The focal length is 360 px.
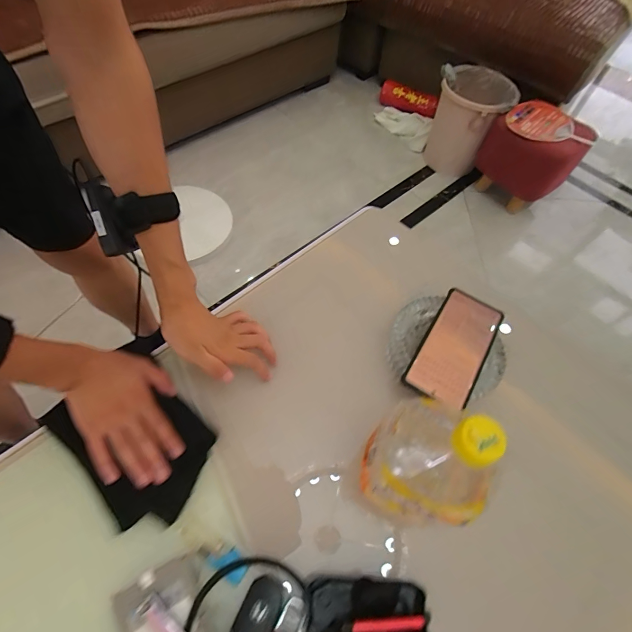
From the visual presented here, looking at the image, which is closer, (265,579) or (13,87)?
(265,579)

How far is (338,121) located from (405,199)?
506mm

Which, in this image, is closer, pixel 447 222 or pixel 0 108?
pixel 0 108

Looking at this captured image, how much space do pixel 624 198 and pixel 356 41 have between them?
139.8 centimetres

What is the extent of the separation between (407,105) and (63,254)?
160.8 centimetres

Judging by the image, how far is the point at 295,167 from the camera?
60.65 inches

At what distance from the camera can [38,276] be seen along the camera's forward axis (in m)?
1.017

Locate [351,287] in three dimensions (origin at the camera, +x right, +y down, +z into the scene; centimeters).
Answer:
(15.7, -12.4, 159.7)

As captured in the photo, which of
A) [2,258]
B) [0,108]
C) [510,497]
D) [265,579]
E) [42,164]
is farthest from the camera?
[510,497]

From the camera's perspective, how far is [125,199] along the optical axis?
341 mm

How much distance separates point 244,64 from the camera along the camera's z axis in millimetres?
1478

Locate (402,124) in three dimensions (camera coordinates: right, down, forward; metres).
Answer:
(0.390, -0.857, 1.628)

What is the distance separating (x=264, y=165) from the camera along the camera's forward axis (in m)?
1.539

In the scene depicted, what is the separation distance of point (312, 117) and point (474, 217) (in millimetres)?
884

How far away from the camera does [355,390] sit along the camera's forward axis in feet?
5.086

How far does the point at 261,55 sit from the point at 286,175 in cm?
50.3

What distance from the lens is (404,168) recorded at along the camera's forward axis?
1488mm

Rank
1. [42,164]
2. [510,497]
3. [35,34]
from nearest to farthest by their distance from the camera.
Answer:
[42,164] → [35,34] → [510,497]

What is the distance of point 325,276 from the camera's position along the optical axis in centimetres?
163.1

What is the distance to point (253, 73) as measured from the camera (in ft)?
4.888

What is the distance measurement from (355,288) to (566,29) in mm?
1258

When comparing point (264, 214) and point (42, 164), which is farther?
point (264, 214)

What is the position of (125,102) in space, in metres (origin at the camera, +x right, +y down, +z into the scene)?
(-0.160, -0.180, 0.305)
